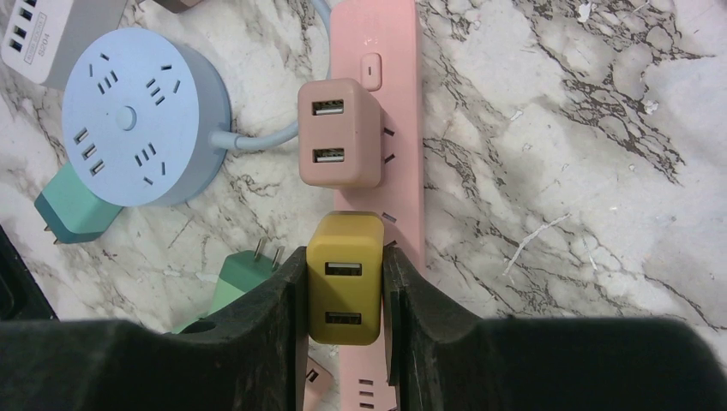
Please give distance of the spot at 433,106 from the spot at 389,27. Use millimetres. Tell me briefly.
Roughly 47 mm in a straight line.

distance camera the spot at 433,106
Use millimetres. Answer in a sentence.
It's roughly 201 mm from the lens.

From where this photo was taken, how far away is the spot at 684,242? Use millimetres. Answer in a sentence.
It's 171 mm away.

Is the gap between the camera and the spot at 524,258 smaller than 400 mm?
Yes

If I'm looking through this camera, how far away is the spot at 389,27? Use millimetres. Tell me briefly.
Looks like 177 mm.

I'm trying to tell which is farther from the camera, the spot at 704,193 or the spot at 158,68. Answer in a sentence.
The spot at 158,68 is farther.

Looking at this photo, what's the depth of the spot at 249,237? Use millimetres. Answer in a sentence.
The spot at 249,237 sits about 236 mm away.

